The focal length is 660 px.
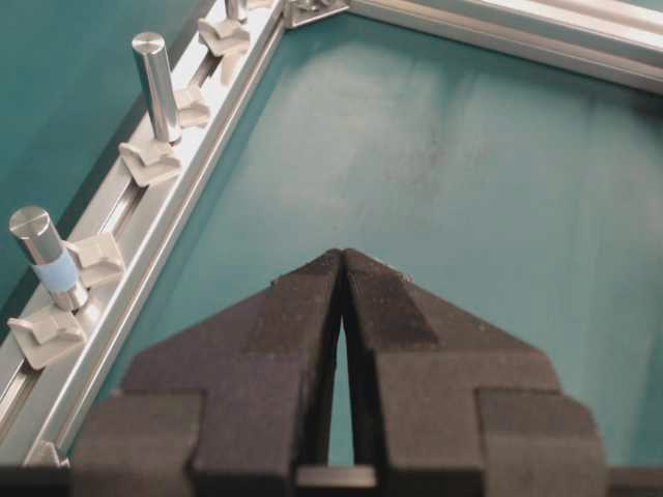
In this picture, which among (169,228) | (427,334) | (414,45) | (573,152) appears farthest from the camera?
(414,45)

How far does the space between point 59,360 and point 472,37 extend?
266 mm

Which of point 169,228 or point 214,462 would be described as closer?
point 214,462

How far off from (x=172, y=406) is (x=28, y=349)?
0.603 feet

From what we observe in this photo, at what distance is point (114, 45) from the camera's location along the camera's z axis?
348 mm

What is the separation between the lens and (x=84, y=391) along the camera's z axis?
0.800ft

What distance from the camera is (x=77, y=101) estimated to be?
327 mm

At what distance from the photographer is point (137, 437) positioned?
67mm

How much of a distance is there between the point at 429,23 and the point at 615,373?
0.205 m

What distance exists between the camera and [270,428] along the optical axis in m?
0.069

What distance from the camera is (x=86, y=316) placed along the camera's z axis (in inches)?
9.51

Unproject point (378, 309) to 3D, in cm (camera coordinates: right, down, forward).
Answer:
(0.9, 1.0, 10.2)

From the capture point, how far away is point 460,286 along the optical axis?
0.289 meters

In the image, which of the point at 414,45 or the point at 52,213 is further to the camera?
the point at 414,45

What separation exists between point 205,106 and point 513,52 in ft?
0.584

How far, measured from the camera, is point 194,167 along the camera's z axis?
0.286 metres

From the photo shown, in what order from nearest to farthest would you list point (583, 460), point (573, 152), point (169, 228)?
point (583, 460) → point (169, 228) → point (573, 152)

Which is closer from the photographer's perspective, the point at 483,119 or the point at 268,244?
the point at 268,244

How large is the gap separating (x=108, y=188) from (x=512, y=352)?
220 millimetres

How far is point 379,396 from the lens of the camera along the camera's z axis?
7.4 centimetres

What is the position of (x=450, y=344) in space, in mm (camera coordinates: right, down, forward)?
(17, 13, 84)

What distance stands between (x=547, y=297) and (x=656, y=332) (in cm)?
4.8

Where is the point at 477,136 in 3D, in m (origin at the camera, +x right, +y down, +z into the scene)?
(0.079, -0.055, 0.333)
